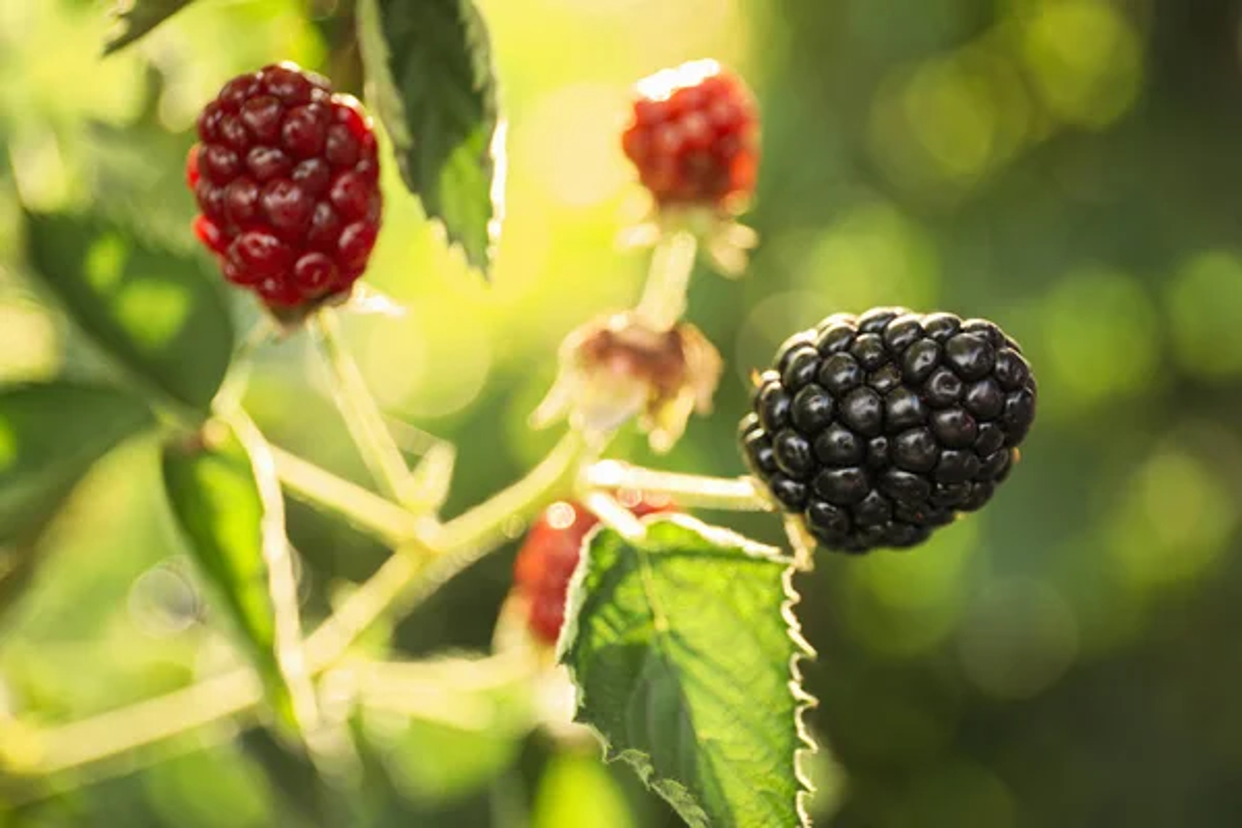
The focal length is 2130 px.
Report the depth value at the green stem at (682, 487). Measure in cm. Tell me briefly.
19.3 cm or so.
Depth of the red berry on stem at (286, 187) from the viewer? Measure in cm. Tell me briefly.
Depth: 18.6 cm.
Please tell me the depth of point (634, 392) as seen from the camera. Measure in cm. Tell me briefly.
I'd estimate 19.8 cm.
